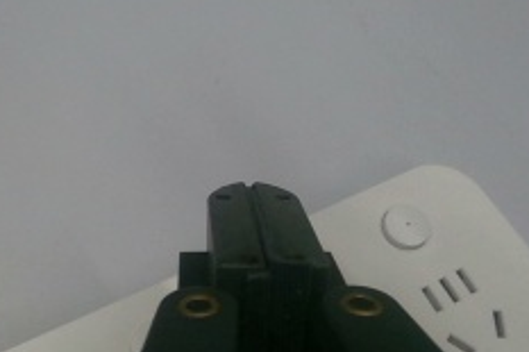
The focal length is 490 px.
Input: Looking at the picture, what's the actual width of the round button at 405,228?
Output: about 1.4 centimetres
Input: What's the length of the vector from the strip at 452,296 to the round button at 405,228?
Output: about 2.3 centimetres
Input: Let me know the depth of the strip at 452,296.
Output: about 14.0 centimetres
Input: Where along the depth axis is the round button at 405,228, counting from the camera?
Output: about 14.8 centimetres
